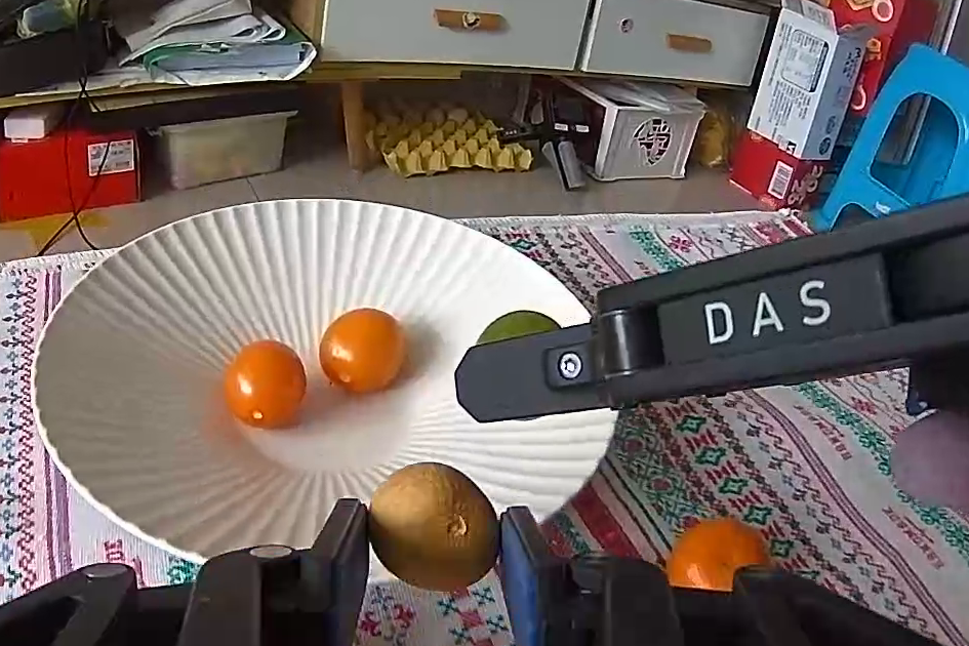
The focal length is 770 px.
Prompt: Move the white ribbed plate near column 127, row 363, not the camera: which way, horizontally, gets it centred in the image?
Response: Right.

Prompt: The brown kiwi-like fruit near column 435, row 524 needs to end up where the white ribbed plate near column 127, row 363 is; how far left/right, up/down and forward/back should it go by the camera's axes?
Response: Left by 0.114 metres, up by 0.027 metres, forward by 0.130 metres.

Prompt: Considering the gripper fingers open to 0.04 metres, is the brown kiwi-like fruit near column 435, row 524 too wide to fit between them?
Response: No.

